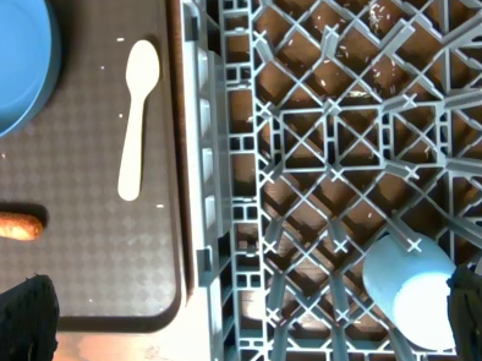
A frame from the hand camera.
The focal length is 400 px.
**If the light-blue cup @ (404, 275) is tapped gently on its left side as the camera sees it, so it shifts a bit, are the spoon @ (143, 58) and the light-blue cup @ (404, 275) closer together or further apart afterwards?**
further apart

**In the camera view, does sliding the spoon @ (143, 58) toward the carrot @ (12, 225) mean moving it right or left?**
left

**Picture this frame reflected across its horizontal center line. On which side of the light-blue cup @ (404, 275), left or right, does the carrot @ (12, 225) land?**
left

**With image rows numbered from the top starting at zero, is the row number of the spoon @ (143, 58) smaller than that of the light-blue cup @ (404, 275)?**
yes

